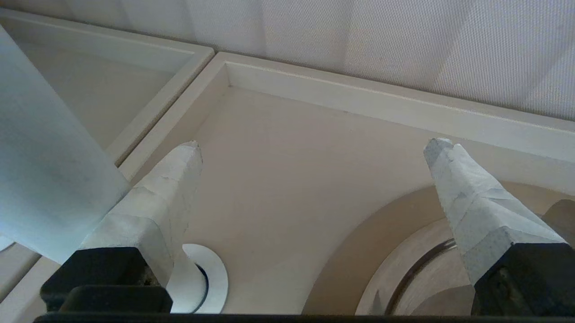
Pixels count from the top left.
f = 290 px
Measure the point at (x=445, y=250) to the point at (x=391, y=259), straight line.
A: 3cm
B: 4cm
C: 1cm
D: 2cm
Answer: B
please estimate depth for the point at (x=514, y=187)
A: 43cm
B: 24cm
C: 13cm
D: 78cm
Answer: B
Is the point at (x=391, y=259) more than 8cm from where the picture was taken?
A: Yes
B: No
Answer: A
